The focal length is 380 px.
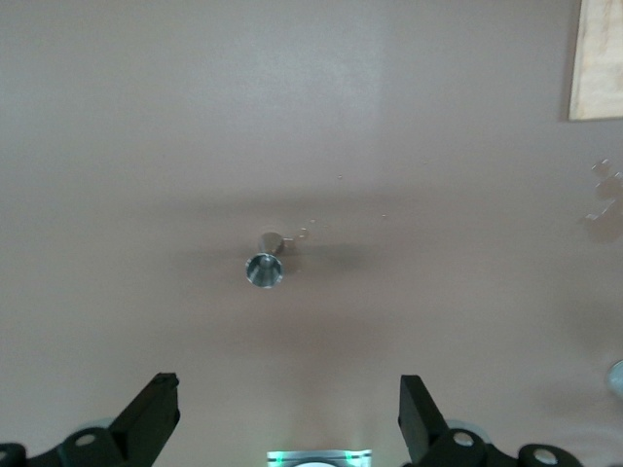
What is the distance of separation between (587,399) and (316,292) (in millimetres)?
559

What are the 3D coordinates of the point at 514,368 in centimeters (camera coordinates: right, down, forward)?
(36.4, 23.8, 68.1)

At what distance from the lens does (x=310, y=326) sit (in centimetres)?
64.6

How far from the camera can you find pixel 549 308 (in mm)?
647

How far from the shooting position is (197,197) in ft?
1.889

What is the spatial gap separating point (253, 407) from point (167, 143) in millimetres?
483

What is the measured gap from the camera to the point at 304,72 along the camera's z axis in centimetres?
52.7

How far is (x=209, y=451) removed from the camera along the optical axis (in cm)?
72.1

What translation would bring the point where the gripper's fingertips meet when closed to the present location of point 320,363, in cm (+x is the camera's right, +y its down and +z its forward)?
(2.1, 16.1, 50.4)

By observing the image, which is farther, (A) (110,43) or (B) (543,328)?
(B) (543,328)

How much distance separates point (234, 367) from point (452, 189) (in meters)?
0.475

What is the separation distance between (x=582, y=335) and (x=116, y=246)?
2.656 feet

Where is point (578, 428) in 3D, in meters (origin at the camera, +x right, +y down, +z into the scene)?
(0.511, 0.370, 0.725)

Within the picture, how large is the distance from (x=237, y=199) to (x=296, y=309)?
0.682 feet

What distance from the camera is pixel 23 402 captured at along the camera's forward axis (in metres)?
0.675

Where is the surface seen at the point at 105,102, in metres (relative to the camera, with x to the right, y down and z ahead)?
(-0.297, -0.192, 0.532)

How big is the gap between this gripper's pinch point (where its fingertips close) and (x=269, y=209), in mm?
437

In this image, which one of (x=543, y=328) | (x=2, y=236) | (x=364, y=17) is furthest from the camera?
(x=543, y=328)

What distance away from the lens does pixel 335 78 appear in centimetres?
53.1

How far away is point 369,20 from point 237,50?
185 mm

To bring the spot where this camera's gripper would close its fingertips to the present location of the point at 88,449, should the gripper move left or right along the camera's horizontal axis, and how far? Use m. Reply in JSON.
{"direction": "left", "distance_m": 0.050}

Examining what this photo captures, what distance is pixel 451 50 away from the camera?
523mm

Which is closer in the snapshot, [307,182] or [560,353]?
[307,182]

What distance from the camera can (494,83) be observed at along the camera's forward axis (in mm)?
537

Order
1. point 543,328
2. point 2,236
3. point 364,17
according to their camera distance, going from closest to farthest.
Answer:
point 364,17 → point 2,236 → point 543,328

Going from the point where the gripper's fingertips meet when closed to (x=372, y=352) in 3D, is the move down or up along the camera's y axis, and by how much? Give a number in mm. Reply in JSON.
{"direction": "down", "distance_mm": 141}

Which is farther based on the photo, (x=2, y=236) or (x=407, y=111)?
(x=2, y=236)
